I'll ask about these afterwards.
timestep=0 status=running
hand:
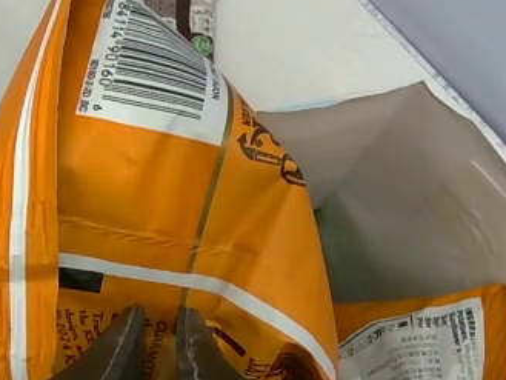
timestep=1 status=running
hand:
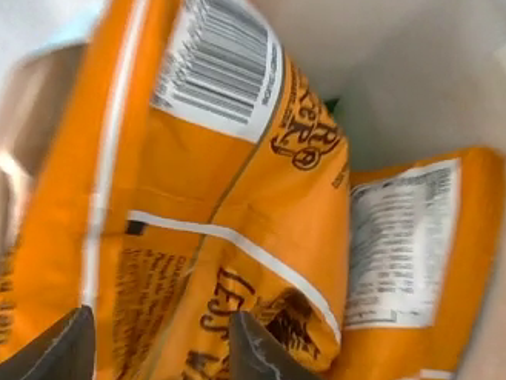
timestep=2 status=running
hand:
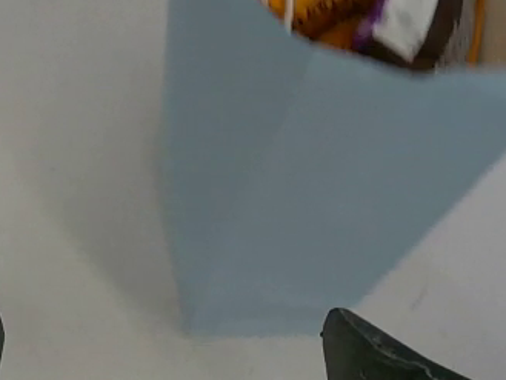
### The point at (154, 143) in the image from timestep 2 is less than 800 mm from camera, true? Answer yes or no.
yes

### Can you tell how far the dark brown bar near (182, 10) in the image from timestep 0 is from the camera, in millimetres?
495

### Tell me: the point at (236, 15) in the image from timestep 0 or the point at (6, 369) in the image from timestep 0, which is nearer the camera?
point at (6, 369) in the image from timestep 0

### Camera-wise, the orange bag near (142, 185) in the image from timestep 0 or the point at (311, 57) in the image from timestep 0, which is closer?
orange bag near (142, 185) in the image from timestep 0

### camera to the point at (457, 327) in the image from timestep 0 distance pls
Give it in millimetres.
202

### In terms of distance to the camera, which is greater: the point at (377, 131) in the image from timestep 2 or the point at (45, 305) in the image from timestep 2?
point at (45, 305) in the image from timestep 2

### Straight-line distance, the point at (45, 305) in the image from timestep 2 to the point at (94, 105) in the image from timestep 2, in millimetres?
188

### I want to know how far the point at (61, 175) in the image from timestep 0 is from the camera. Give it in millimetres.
135

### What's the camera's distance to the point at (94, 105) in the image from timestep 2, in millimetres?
516

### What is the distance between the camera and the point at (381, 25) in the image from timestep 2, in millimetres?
283

